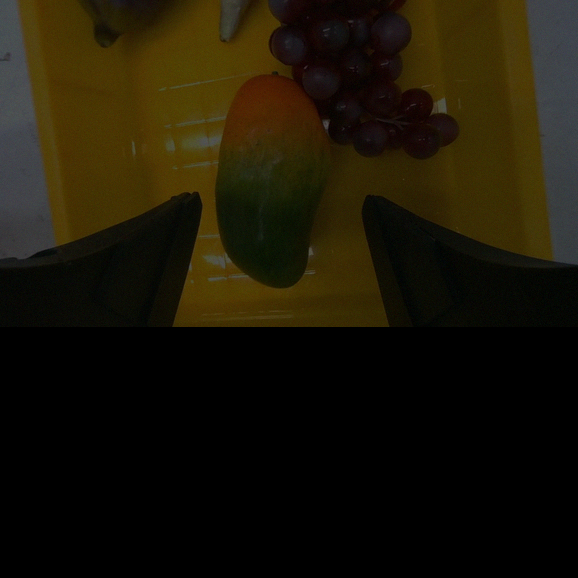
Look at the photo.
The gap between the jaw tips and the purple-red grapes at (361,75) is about 8 centimetres.
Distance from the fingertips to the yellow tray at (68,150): 12 centimetres.
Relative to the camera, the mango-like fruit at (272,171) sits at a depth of 15 centimetres.
